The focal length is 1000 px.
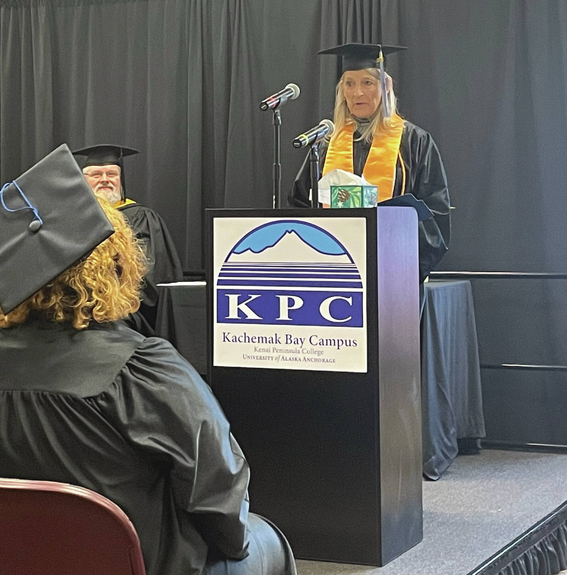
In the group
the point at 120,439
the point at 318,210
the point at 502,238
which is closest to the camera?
the point at 120,439

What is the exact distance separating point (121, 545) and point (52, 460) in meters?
0.33

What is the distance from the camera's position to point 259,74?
5.62 metres

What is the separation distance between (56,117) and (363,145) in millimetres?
2665

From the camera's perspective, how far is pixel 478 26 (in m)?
5.08

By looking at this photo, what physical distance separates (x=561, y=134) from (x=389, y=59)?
0.96 metres

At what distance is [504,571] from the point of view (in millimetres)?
3201

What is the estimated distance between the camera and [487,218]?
511 centimetres

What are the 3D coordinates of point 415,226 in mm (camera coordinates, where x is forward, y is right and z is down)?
(3162, 418, -193)

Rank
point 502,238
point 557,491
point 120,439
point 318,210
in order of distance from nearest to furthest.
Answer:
1. point 120,439
2. point 318,210
3. point 557,491
4. point 502,238

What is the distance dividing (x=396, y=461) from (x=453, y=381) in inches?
62.8

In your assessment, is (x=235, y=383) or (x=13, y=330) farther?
(x=235, y=383)

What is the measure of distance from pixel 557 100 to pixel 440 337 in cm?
145

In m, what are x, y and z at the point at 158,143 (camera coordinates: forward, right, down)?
(5.90, -0.74, -0.85)

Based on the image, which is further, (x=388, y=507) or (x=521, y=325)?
(x=521, y=325)

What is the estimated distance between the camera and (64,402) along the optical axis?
1767mm

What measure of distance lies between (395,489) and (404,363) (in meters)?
0.38

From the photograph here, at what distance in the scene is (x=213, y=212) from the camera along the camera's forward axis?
9.94 ft

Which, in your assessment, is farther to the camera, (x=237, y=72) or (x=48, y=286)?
(x=237, y=72)

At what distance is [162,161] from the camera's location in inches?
232

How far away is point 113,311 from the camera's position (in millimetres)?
1872

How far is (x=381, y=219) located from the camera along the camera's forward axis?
2.86 meters

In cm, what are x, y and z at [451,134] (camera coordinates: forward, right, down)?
(516, 87, -79)
